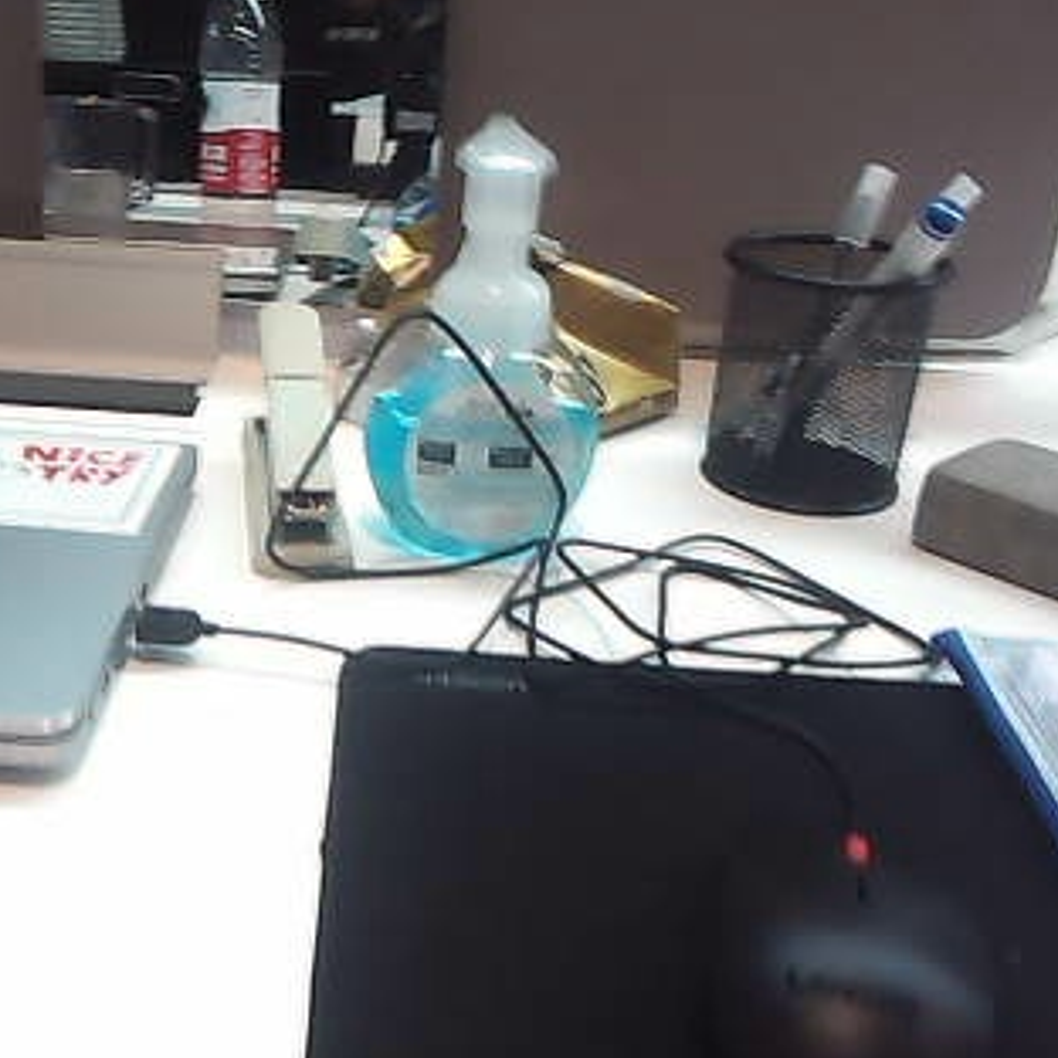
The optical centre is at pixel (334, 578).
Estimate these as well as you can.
where is the mouse relative to the camera? answer as x, y, z in m, using x right, y forward, z up.
Answer:
(0.110, 0.330, -0.085)
